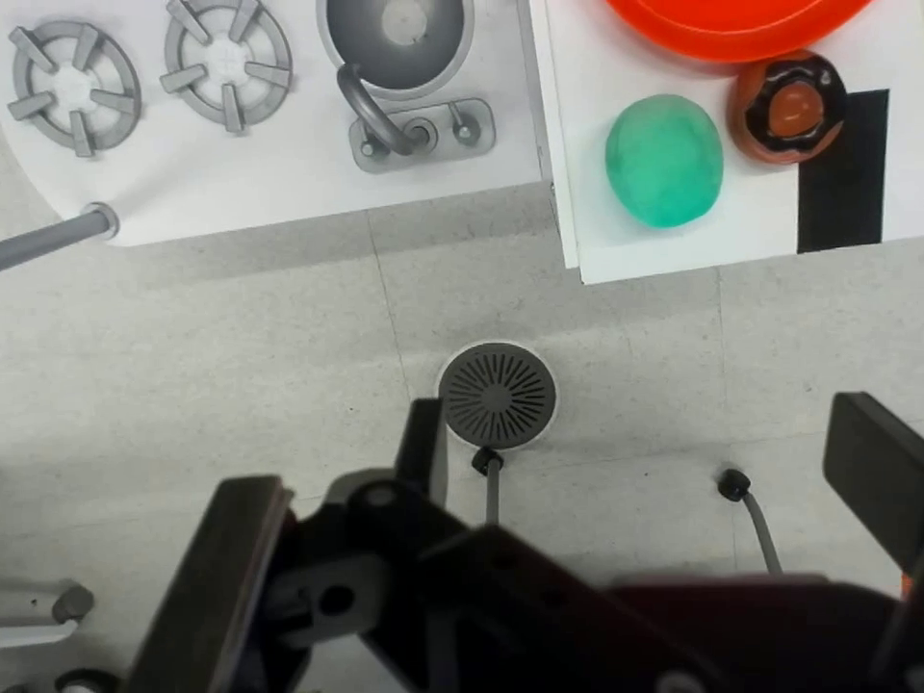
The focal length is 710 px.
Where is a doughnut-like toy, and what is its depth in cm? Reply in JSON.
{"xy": [788, 106], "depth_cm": 37.4}
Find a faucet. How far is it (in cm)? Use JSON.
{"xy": [372, 111], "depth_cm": 60.7}
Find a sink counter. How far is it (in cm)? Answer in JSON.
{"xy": [235, 182], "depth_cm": 78.5}
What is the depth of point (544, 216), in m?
1.23
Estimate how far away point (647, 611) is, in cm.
8.5
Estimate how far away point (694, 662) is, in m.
0.07
